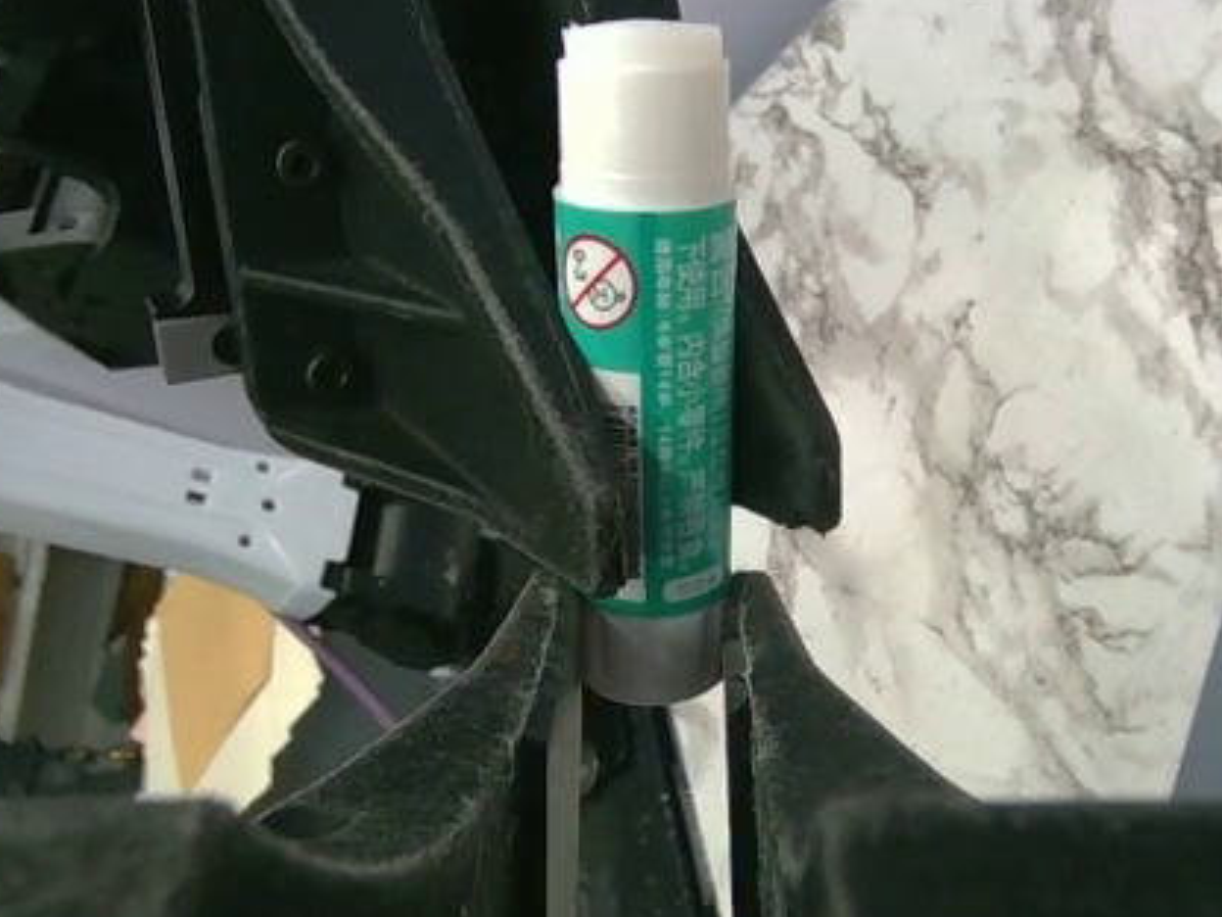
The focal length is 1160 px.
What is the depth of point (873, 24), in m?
0.62
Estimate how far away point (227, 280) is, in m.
0.18
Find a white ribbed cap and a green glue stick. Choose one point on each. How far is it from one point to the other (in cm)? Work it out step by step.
White ribbed cap: at (638, 80), depth ≈ 11.1 cm
Green glue stick: at (644, 177), depth ≈ 11.4 cm
Difference across the image ≈ 0.9 cm
Depth difference = 11.4 - 11.1 = 0.3 cm
Total distance = √(difference across the image² + depth difference²) = √(0.9² + 0.3²) = 0.9 cm
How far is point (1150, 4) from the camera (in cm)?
48.8
